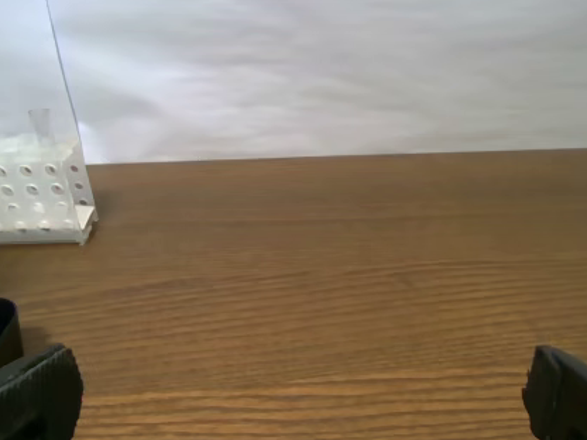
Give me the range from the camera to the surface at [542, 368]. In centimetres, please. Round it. 9 cm.
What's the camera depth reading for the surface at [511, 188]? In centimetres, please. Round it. 55 cm.
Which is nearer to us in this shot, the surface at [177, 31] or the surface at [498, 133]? The surface at [177, 31].
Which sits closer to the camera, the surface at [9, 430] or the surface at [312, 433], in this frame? The surface at [9, 430].
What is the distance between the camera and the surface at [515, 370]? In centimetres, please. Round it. 31 cm.
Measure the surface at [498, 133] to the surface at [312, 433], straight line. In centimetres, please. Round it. 52 cm.
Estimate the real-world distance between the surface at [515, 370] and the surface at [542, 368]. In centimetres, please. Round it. 26 cm.
